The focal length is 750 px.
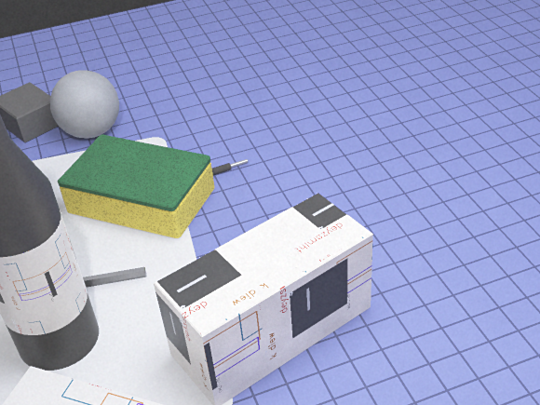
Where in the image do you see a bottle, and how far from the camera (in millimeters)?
(12,222), 452 millimeters

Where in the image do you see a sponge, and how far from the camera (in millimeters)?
(138, 185), 637 millimeters

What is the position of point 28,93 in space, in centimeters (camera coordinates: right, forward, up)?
(-24.8, 77.7, 11.2)

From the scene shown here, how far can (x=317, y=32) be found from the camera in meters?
0.903

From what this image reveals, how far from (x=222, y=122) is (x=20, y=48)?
31.1 cm

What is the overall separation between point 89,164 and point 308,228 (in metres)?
0.239

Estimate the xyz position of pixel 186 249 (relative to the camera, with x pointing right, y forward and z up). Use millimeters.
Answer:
(-70, 627, -40)

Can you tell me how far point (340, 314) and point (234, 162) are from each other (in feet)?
0.747

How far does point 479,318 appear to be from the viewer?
0.552 meters

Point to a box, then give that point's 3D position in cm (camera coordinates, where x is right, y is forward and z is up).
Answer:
[265,296], at (-0.3, 47.8, -6.0)

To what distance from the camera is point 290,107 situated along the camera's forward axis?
0.783m

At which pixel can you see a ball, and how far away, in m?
(84, 103), 0.717 m

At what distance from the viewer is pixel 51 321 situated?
51.0 cm

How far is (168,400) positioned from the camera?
1.687 feet

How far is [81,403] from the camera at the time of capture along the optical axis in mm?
486

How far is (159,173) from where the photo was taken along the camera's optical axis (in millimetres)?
648

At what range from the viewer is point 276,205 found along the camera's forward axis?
665mm
